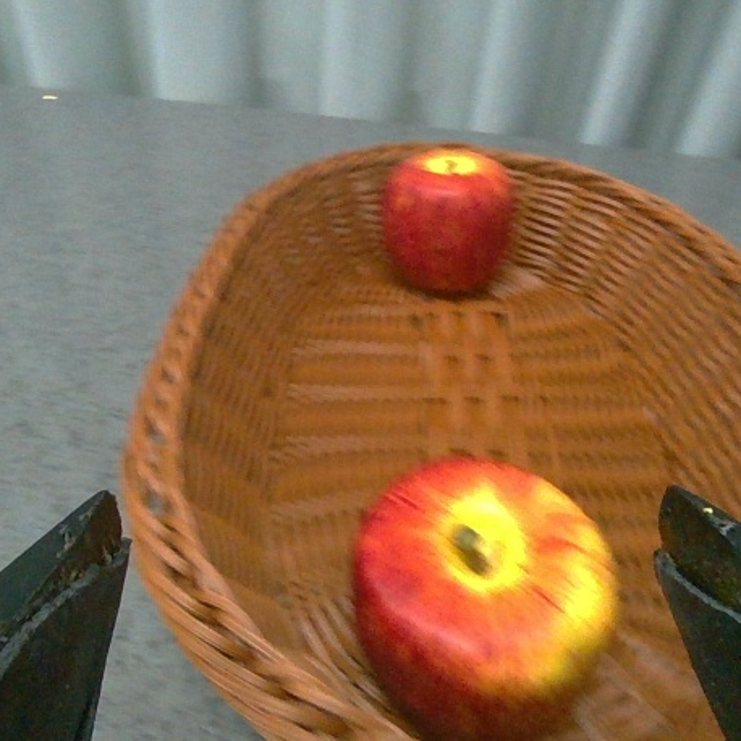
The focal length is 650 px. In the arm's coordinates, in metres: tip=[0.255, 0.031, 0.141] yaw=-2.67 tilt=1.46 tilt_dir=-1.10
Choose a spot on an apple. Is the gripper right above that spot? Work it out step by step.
Apple: pixel (486, 578)
Going straight down, the gripper lands at: (345, 697)
Offset right in the image ≈ 0.034 m
Offset up in the image ≈ 0.025 m
Image right, in the arm's axes = (cos(yaw), sin(yaw)) = (cos(-2.67), sin(-2.67)) = (-0.891, -0.454)
Image up, in the arm's axes = (-sin(yaw), cos(yaw)) = (0.454, -0.891)
Move = offset right × image right + offset up × image up = 0.034 × (-0.891, -0.454) + 0.025 × (0.454, -0.891) = (-0.019, -0.038) m
Target = tip + move = (0.255, 0.031) + (-0.019, -0.038) = (0.236, -0.007) m
Length of the move = √((-0.019)² + (-0.038)²) = 0.042 m
Lined up (within 0.02 m)? 0.042 ≥ 0.02, so no
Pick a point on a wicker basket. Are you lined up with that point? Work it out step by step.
Wicker basket: pixel (630, 361)
Going straight down, the gripper lands at: (345, 697)
Offset right in the image ≈ 0.147 m
Offset up in the image ≈ 0.183 m
Image right, in the arm's axes = (cos(yaw), sin(yaw)) = (cos(-2.67), sin(-2.67)) = (-0.891, -0.454)
Image up, in the arm's axes = (-sin(yaw), cos(yaw)) = (0.454, -0.891)
Move = offset right × image right + offset up × image up = 0.147 × (-0.891, -0.454) + 0.183 × (0.454, -0.891) = (-0.048, -0.230) m
Target = tip + move = (0.255, 0.031) + (-0.048, -0.230) = (0.207, -0.199) m
Length of the move = √((-0.048)² + (-0.230)²) = 0.235 m
Lined up (within 0.02 m)? 0.235 ≥ 0.02, so no
